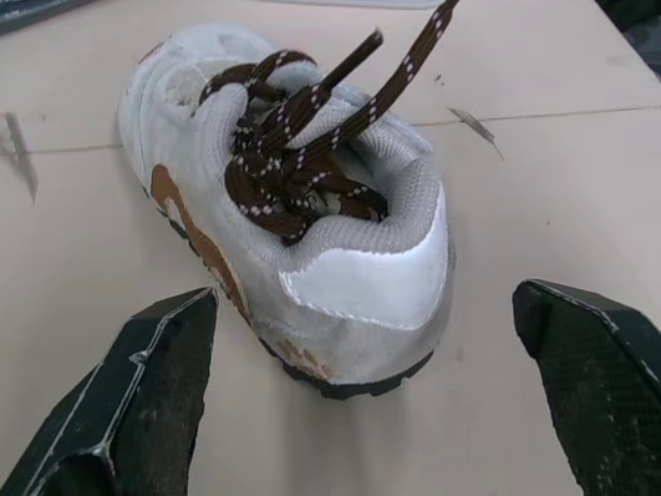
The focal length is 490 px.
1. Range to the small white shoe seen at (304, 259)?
That's 10.1cm.
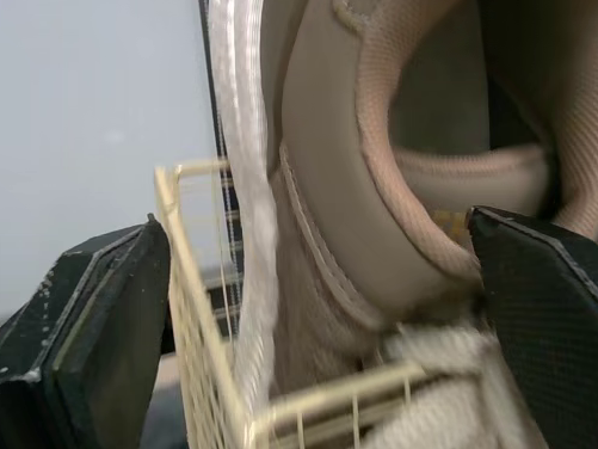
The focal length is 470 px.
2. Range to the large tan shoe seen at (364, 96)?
That's 8.5cm.
